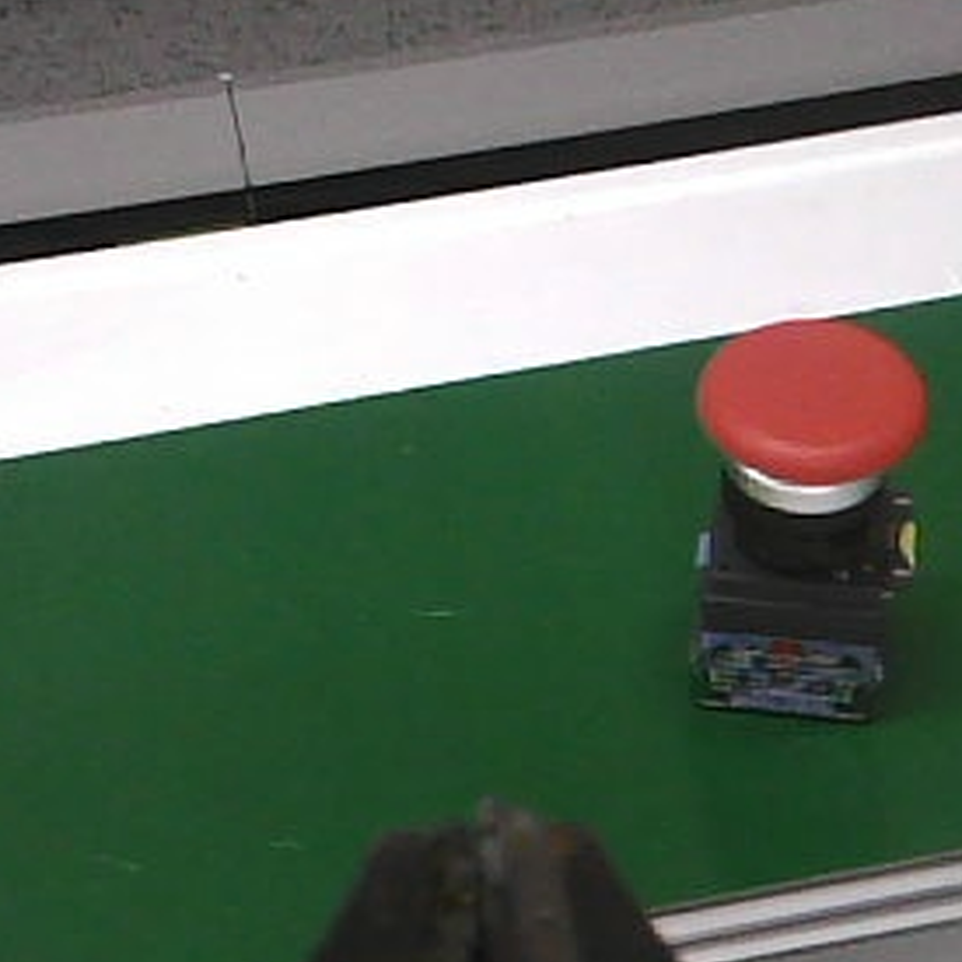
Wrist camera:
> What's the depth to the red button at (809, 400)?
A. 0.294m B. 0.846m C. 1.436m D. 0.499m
A.
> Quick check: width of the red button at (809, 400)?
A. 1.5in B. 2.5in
A.
